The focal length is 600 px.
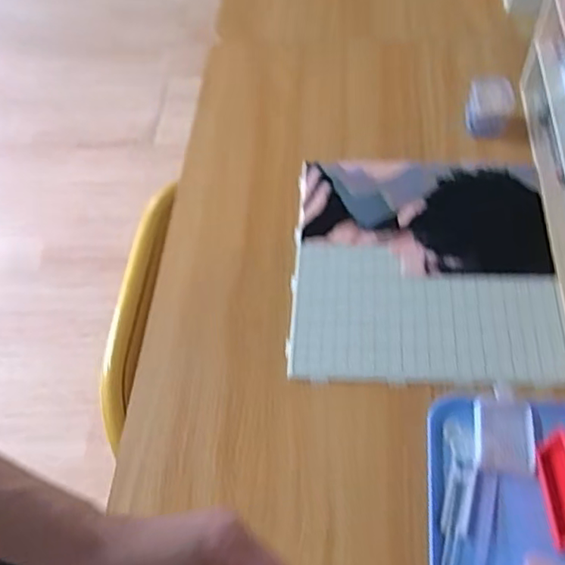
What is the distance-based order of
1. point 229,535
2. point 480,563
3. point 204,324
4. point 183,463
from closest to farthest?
point 229,535, point 480,563, point 183,463, point 204,324

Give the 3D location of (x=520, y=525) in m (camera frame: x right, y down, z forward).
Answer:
(0.201, 0.205, 0.502)

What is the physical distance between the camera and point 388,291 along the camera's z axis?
629 millimetres

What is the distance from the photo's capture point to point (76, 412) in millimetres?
1376

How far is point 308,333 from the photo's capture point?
621 millimetres

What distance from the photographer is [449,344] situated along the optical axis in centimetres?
59.3

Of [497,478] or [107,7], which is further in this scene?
[107,7]

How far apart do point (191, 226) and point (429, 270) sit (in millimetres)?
287

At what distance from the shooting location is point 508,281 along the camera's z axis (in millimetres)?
616

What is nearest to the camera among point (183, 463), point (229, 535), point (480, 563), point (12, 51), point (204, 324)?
point (229, 535)

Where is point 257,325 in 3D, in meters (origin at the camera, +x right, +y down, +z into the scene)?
(-0.027, 0.046, 0.657)

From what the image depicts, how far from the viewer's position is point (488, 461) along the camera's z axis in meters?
0.53

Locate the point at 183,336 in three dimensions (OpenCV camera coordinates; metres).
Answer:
(-0.105, 0.058, 0.653)

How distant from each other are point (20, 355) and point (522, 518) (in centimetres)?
127.2

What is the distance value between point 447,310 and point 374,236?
11.6 centimetres

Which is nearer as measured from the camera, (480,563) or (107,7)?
(480,563)

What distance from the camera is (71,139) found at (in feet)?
6.03

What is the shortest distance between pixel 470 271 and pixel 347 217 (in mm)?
150

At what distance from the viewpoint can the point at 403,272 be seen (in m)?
0.64

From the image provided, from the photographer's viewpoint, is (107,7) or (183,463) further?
(107,7)

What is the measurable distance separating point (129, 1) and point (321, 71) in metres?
1.64

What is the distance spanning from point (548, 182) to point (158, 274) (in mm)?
461

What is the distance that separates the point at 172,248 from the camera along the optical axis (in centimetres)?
71.2
